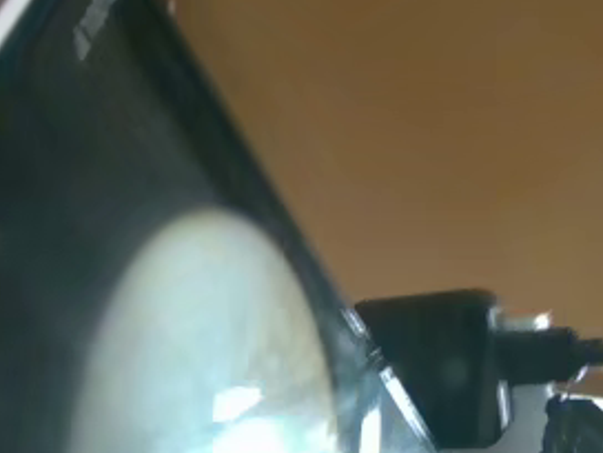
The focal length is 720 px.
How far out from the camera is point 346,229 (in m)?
0.889

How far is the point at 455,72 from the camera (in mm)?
767

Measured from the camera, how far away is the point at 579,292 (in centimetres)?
84.8

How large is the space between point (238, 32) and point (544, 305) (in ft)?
1.601

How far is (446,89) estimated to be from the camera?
0.778m

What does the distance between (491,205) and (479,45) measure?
0.189m

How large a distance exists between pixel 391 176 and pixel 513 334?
0.643 m

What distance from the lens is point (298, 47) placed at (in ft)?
2.624

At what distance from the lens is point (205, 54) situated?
2.734ft

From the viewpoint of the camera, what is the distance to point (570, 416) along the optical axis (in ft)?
0.297

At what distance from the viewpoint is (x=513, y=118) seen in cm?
77.4

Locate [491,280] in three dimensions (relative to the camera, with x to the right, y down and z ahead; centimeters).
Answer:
(23.2, 6.6, 86.9)

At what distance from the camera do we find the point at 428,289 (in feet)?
2.943

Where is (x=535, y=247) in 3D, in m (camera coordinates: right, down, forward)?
(0.277, 0.025, 0.837)

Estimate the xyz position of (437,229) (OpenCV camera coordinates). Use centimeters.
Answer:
(16.4, 0.3, 85.8)

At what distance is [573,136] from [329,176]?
284 millimetres
